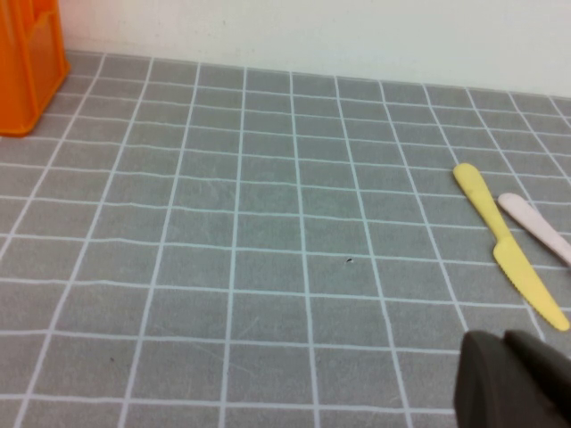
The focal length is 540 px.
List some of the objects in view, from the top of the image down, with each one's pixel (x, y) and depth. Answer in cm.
orange plastic container: [34, 64]; 42.8 cm
pale pink plastic utensil: [515, 205]; 43.3 cm
yellow plastic knife: [507, 252]; 40.3 cm

